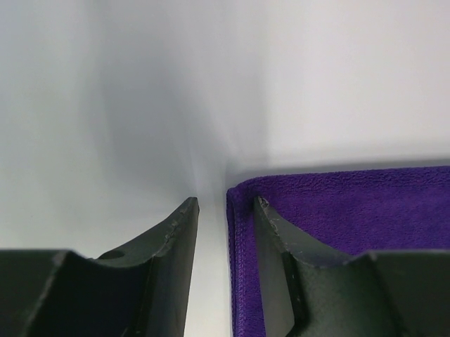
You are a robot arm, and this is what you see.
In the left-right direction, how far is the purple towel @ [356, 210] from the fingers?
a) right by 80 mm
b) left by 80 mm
a
